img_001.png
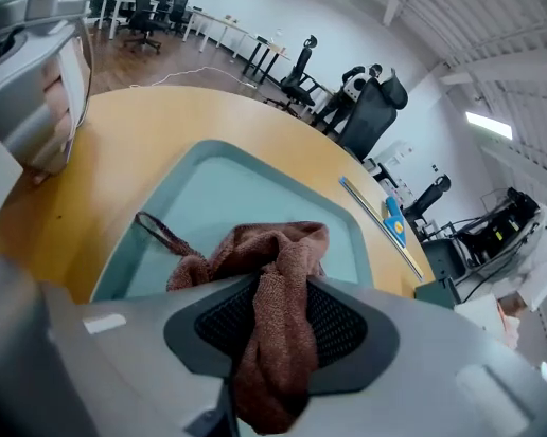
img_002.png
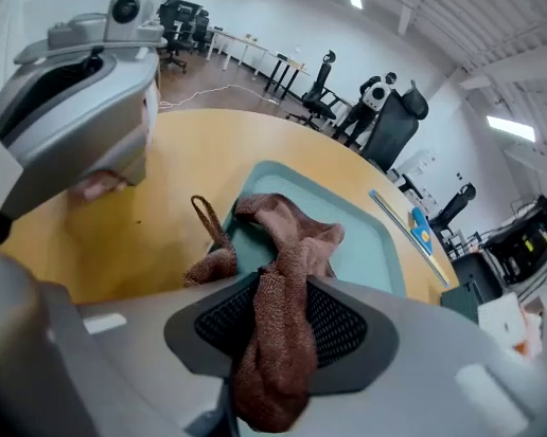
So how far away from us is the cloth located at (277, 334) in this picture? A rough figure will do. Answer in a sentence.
The cloth located at (277, 334) appears at a camera distance of 8 cm.
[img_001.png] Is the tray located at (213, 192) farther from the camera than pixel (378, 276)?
no
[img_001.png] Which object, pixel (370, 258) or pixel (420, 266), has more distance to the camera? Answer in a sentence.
Of pixel (370, 258) and pixel (420, 266), the one farther from the camera is pixel (420, 266).
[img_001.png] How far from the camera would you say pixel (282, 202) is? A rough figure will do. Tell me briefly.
Looking through the camera, pixel (282, 202) is about 18 cm away.
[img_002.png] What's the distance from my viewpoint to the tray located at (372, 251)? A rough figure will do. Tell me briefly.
The depth at the tray located at (372, 251) is 21 cm.
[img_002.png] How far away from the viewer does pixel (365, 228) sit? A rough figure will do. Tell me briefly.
The depth at pixel (365, 228) is 23 cm.
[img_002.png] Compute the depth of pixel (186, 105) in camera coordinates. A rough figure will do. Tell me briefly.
Pixel (186, 105) lies at roughly 144 cm from the camera.
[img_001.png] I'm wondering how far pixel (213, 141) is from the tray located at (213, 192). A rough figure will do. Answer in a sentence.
The real-world distance between the tray located at (213, 192) and pixel (213, 141) is approximately 6 cm.
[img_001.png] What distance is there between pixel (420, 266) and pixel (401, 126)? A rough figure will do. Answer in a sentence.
Taking depth into account, pixel (420, 266) and pixel (401, 126) are 366 cm apart.
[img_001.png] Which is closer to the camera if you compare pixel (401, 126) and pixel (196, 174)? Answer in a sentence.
Of pixel (401, 126) and pixel (196, 174), the one in front from the camera's view is pixel (196, 174).
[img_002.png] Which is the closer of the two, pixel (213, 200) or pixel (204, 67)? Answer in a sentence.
Checking pixel (213, 200) against pixel (204, 67), the one with less depth is pixel (213, 200).
